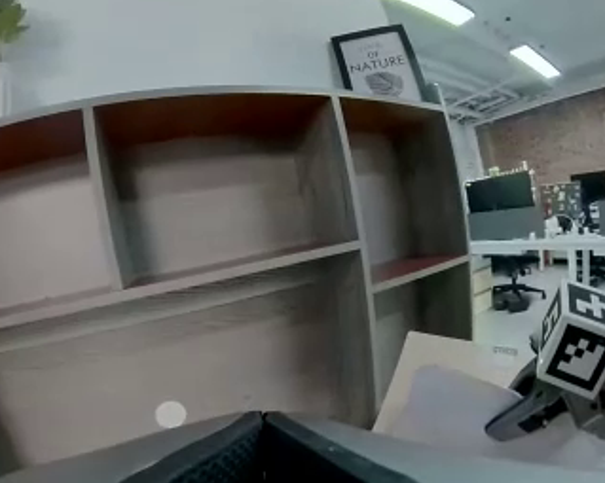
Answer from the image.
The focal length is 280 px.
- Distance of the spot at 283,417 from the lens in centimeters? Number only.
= 9.3
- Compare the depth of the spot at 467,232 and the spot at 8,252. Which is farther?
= spot at 467,232
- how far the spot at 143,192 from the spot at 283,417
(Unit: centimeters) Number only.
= 40.9
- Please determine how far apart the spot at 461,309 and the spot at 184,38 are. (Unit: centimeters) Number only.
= 74.2
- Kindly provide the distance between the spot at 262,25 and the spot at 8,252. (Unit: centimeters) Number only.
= 60.9
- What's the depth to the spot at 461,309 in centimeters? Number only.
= 55.6
